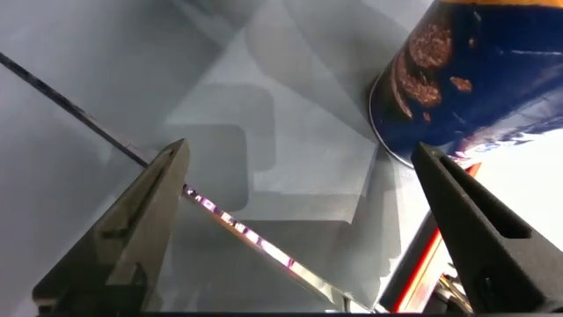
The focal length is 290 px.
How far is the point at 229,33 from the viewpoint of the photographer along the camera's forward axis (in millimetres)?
165

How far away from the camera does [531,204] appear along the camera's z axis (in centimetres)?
15.2

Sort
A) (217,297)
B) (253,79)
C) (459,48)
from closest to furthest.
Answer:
(459,48) < (217,297) < (253,79)

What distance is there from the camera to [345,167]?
5.81 inches

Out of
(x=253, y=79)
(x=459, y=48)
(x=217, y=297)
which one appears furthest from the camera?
(x=253, y=79)

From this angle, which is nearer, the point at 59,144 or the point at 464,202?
the point at 464,202

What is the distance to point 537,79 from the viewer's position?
0.076 meters

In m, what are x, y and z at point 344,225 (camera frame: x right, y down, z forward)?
(0.031, 0.029, 0.141)

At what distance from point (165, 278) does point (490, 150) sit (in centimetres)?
14.9

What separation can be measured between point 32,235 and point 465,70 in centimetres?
19.1

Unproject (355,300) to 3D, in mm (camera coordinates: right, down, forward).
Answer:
(34, 62, 134)

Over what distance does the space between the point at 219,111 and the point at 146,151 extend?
0.139 ft

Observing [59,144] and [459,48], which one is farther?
[59,144]

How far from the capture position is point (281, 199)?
0.144 meters

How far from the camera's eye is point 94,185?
0.145 meters

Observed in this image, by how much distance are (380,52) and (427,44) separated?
2.66 inches

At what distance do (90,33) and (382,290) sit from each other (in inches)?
8.11

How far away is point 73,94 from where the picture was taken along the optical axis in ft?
0.511

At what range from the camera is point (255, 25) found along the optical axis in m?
0.166

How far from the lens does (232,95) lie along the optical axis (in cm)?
15.7

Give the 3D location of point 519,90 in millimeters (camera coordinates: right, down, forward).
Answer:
(67, -21, 81)

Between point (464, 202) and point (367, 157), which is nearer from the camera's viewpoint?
point (464, 202)

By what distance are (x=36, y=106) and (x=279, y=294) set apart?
15.8 cm
